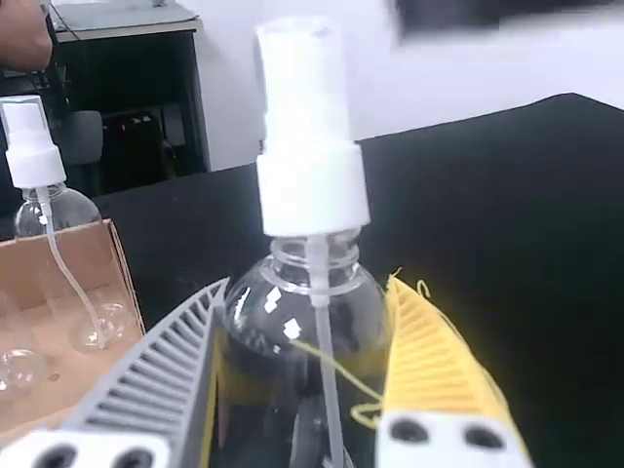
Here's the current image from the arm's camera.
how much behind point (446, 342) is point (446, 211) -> 358 mm
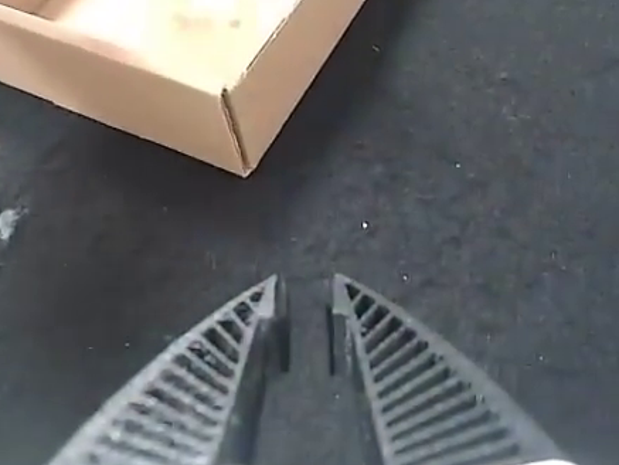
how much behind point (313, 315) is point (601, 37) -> 47 mm
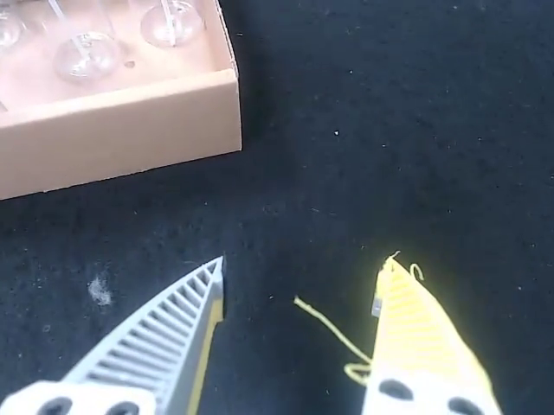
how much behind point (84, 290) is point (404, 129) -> 42 mm
